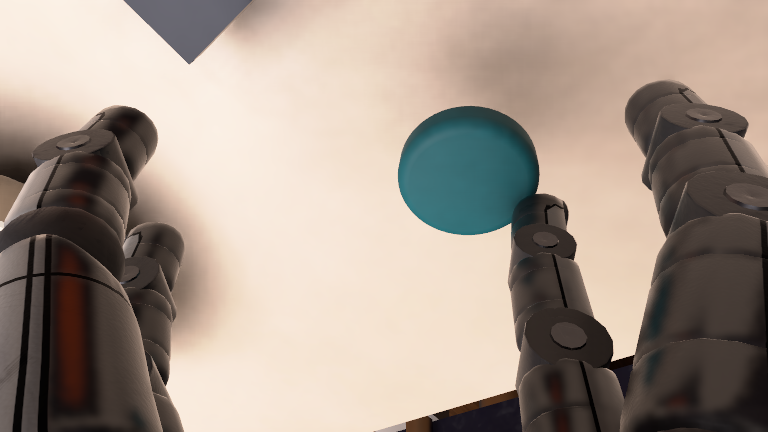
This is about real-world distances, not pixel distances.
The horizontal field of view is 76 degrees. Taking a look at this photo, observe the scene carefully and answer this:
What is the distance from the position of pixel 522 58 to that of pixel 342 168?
0.292 feet

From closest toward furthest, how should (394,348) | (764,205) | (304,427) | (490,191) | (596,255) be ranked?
(764,205) → (490,191) → (596,255) → (394,348) → (304,427)

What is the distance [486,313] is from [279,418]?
0.658ft

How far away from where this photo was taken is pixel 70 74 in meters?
0.211

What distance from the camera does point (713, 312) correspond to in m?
0.055

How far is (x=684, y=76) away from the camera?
176mm

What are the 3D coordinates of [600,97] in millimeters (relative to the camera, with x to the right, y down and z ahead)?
(82, -45, 185)

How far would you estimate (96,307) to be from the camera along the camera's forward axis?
6.2 centimetres

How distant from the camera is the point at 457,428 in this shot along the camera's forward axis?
108.9 cm

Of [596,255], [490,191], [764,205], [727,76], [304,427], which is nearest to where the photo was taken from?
[764,205]

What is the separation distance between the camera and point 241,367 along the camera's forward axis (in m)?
0.337

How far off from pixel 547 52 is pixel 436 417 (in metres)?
1.750

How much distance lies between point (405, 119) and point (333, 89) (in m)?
0.032

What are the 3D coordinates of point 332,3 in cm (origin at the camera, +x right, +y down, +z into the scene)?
(-1.9, -7.7, 17.7)

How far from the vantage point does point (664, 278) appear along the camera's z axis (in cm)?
6.7

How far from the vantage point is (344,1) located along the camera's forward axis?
17.6 centimetres

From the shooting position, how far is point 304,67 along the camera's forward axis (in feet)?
0.637

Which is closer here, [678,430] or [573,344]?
[678,430]

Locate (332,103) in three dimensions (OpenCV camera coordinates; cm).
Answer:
(-2.1, -4.7, 20.2)

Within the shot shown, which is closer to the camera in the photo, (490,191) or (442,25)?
(490,191)

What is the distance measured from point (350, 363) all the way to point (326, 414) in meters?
0.071

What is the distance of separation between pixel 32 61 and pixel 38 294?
198 millimetres

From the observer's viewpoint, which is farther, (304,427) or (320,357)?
(304,427)
